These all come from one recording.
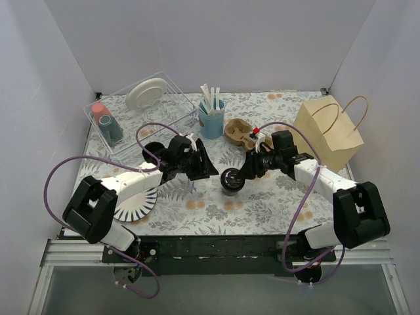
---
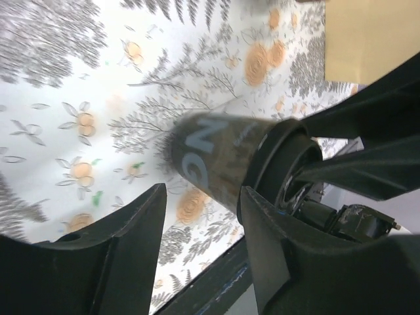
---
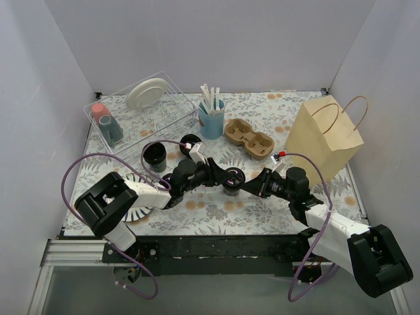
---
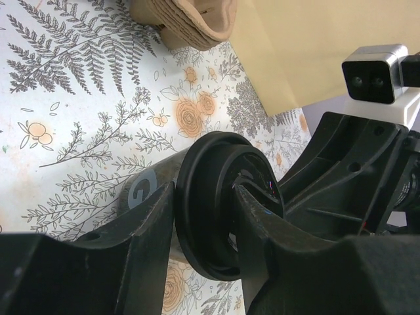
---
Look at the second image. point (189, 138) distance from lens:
0.207 meters
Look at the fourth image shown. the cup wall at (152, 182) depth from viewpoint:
0.184 meters
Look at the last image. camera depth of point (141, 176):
0.204 meters
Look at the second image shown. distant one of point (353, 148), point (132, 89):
point (353, 148)
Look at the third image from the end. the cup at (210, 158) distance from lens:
0.186 meters
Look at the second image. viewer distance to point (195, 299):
0.343 meters
